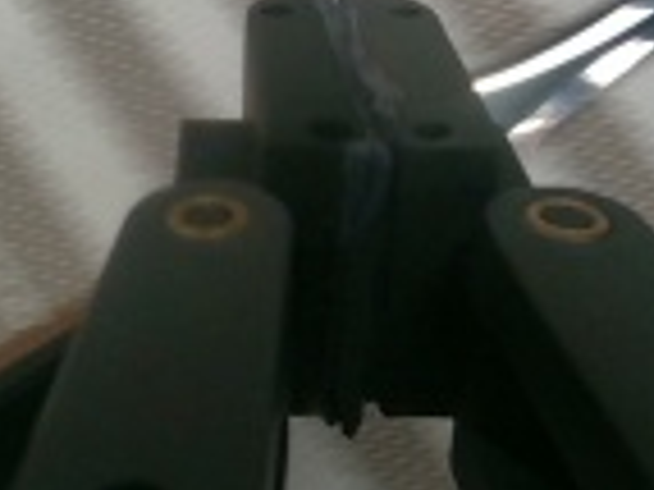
- If you stretched a string from the surface at (528, 254) straight to the surface at (203, 345), how long would it be?
- 1.1 inches
- Please estimate how far the surface at (157, 364) lies from the surface at (523, 38).
- 3.3 inches
- Depth reading at the surface at (523, 38)?
- 5.2 inches
- What's the front-to-back distance from the surface at (157, 364) to the surface at (391, 11), relative to the camera?
- 1.7 inches
- Estimate the camera's range to the surface at (528, 254).
- 3.1 inches
